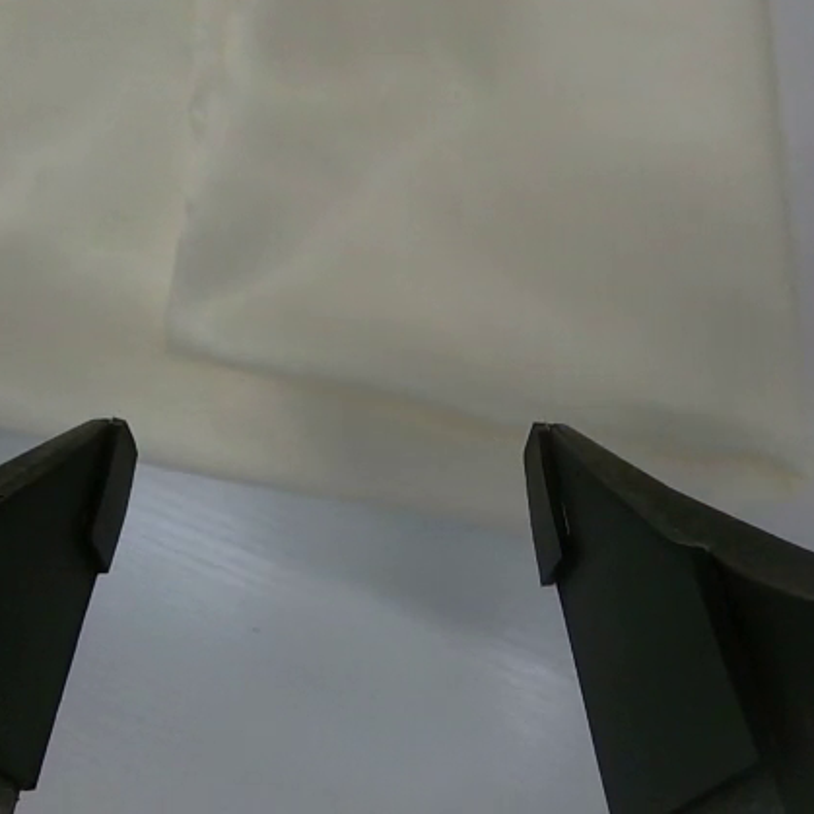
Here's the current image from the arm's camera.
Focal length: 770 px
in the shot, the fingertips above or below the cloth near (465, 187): below
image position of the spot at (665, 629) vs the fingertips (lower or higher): lower
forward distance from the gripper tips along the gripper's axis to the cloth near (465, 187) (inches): 3.7
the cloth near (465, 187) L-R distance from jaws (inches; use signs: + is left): -1.4
